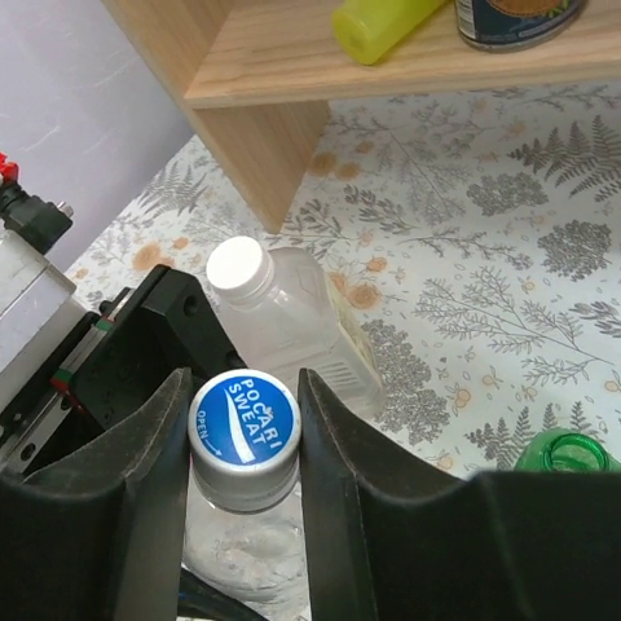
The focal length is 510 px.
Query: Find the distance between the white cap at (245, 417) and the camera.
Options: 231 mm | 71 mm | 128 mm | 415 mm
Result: 128 mm
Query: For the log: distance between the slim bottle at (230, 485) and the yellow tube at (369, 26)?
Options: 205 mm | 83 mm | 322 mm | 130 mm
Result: 322 mm
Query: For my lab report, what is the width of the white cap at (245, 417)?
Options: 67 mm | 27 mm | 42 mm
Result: 27 mm
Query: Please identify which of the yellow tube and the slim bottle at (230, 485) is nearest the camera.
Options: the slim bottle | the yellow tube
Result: the slim bottle
